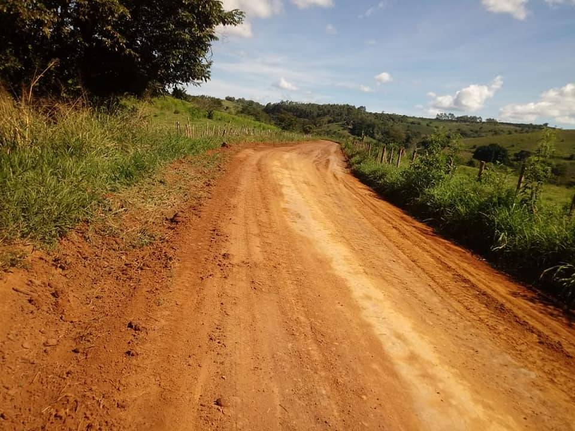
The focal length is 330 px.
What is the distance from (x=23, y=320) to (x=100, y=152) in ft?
12.7

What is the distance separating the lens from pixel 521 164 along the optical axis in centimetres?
694

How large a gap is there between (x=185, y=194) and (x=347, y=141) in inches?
1460

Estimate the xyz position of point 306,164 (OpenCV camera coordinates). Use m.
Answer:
(0.85, -2.29, 15.09)

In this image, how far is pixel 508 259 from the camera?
5.66 metres

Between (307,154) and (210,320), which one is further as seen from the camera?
(307,154)

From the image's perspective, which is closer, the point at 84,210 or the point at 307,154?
the point at 84,210

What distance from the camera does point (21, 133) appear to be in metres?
4.86

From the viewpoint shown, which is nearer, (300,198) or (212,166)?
(300,198)

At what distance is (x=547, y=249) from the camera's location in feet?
17.1

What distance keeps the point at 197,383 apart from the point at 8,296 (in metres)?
1.84

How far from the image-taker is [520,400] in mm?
2654

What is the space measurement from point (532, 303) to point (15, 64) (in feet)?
39.3

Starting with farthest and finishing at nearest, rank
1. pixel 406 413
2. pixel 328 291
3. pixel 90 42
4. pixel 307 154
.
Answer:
pixel 307 154, pixel 90 42, pixel 328 291, pixel 406 413

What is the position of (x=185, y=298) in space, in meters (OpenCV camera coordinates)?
(-1.03, 0.83, 3.36)

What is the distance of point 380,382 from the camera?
2.63m

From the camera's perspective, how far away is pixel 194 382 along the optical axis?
238 cm

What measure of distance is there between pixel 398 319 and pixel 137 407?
99.4 inches

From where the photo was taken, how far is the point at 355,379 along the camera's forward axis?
8.59 feet

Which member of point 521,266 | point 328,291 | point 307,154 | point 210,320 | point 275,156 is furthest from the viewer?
point 307,154

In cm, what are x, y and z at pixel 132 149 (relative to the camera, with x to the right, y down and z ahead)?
(-334, -142, 722)

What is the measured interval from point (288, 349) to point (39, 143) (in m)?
4.79

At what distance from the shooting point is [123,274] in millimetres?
3715
